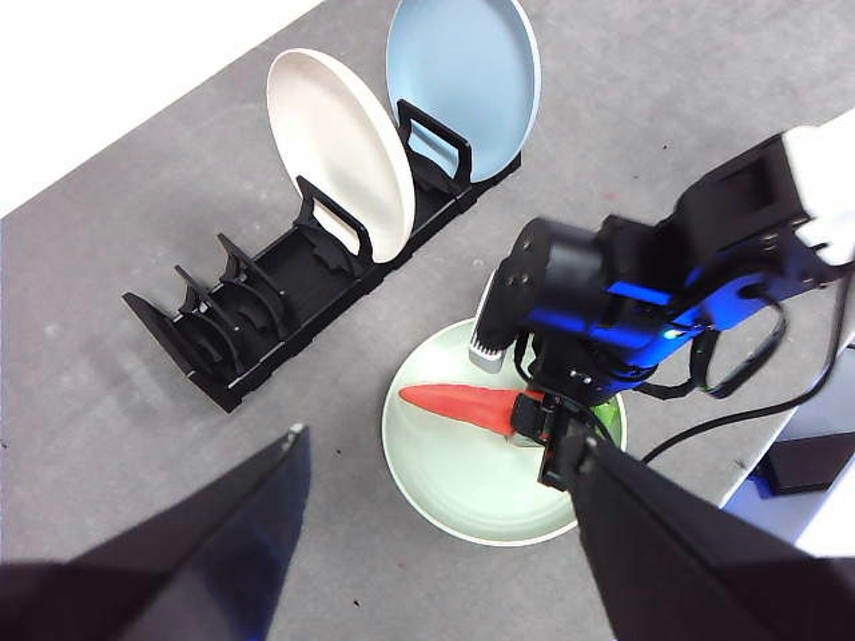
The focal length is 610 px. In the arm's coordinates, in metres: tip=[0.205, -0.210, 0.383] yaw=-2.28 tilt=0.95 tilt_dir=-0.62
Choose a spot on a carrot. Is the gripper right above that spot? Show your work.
Carrot: at (448, 402)
Going straight down, the gripper lands: below the image
Offset right in the image ≈ -0.035 m
Offset up in the image ≈ 0.176 m
Image right, in the arm's axes = (cos(yaw), sin(yaw)) = (cos(-2.28), sin(-2.28)) = (-0.651, -0.759)
Image up, in the arm's axes = (-sin(yaw), cos(yaw)) = (0.759, -0.651)
Move = offset right × image right + offset up × image up = -0.035 × (-0.651, -0.759) + 0.176 × (0.759, -0.651) = (0.156, -0.088) m
Target = tip + move = (0.205, -0.210) + (0.156, -0.088) = (0.361, -0.298) m
Distance to move = √(0.156² + (-0.088)²) = 0.179 m
Lined up (within 0.02 m)? 0.179 ≥ 0.02, so no
